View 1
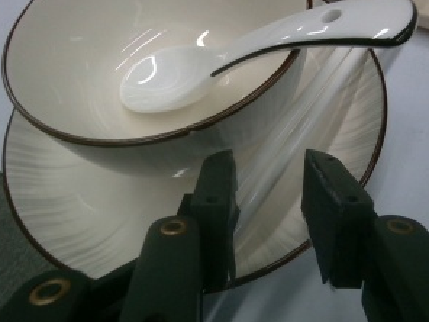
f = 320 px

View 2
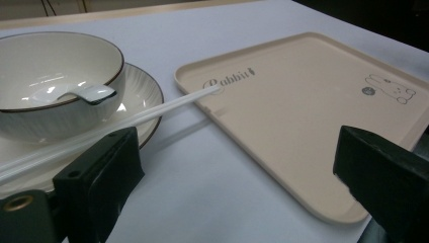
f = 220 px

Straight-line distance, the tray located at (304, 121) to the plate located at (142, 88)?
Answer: 199mm
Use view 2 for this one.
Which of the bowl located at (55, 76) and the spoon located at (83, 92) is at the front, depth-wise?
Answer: the spoon
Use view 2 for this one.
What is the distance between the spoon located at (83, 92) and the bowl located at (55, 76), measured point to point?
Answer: 110mm
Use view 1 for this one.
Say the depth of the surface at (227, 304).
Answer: 133mm
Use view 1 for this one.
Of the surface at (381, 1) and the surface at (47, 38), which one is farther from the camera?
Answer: the surface at (47, 38)
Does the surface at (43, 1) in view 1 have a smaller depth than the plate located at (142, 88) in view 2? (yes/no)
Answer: yes
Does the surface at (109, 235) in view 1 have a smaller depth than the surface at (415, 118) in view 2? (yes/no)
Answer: yes
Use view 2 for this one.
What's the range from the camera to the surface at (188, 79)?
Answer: 304mm
